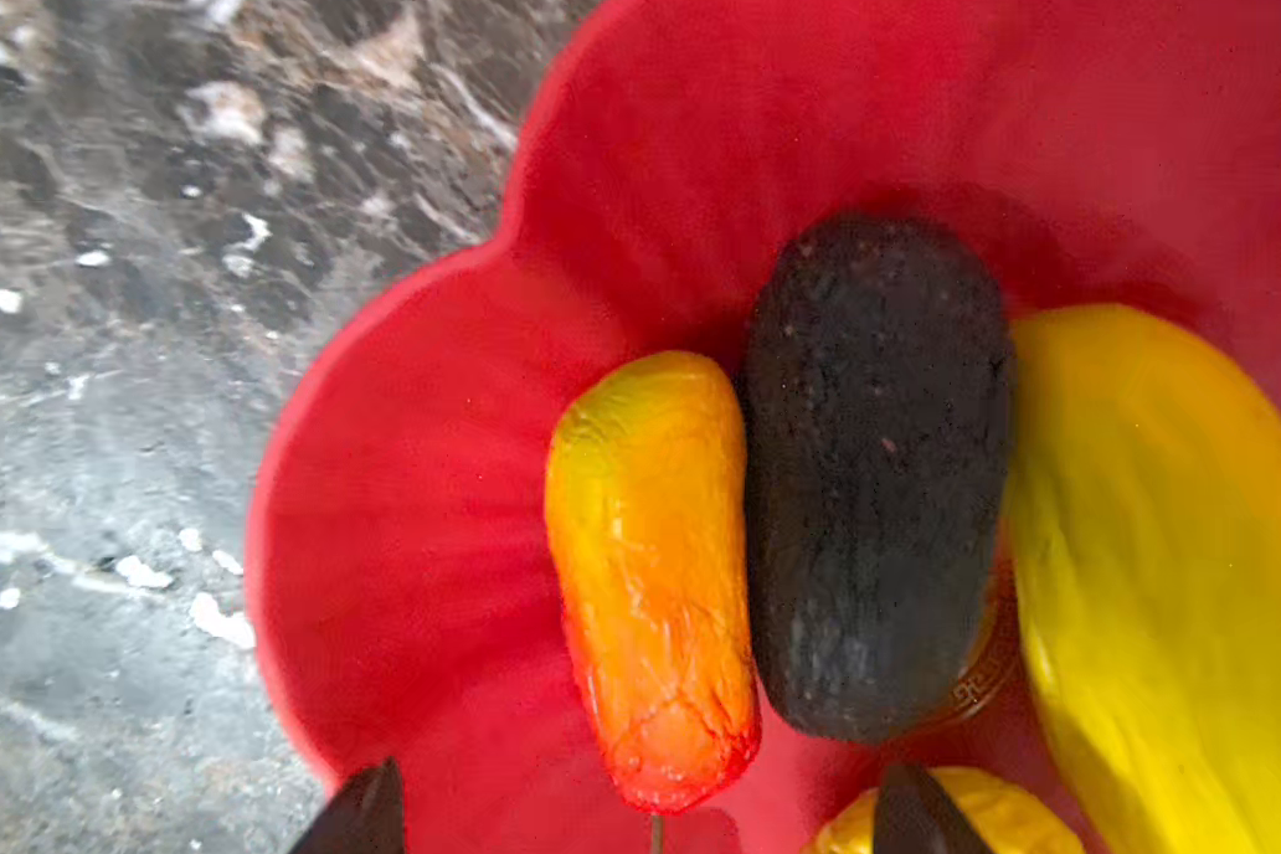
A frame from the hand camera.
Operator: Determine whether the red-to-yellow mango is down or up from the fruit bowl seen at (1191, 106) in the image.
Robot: Down.
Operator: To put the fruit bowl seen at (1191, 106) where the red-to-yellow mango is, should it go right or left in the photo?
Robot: Left.
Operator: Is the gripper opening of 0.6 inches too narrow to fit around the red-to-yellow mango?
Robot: Yes.
